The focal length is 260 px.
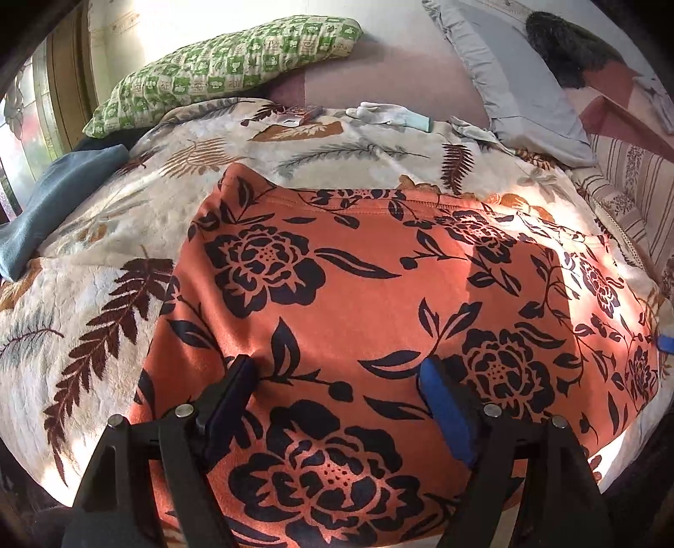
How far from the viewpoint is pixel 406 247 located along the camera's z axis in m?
0.166

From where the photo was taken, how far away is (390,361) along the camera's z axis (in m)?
0.120

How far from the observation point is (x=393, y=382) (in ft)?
0.368

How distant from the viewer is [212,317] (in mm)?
121

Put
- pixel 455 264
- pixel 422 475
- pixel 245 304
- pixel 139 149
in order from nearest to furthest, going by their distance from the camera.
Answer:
pixel 422 475, pixel 245 304, pixel 455 264, pixel 139 149

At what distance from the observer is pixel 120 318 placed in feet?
0.458

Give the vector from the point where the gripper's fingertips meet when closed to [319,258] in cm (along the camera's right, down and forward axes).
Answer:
(-0.9, -5.3, 2.2)

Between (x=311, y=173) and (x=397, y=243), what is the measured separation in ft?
0.559

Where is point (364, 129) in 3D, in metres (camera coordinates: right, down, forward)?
(0.050, -0.289, 0.398)

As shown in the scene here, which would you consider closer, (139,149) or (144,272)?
(144,272)

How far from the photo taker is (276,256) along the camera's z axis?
0.494 feet

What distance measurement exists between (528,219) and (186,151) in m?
0.495

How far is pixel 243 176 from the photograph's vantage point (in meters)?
0.178

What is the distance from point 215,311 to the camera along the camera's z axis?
0.403ft

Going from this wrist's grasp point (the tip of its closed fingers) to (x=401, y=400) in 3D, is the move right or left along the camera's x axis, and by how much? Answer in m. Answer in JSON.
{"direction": "right", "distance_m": 0.030}

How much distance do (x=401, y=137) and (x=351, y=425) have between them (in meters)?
0.445

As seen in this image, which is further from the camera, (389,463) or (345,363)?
(345,363)

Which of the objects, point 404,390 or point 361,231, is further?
point 361,231

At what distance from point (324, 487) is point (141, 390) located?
0.087 m

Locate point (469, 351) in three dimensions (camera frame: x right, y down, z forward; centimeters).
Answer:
(7.1, 3.2, 12.2)

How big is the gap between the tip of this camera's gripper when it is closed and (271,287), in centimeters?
5.1

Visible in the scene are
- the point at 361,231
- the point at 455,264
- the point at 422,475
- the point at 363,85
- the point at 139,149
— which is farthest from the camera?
the point at 363,85

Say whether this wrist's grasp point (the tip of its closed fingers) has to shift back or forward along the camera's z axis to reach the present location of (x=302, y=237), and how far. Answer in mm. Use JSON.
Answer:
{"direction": "forward", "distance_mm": 35}

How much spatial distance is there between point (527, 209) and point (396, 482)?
387 millimetres

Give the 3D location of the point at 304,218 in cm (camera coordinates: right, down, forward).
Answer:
(-2.4, -5.4, 18.9)

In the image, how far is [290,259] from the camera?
0.150 metres

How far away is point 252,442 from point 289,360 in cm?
4.3
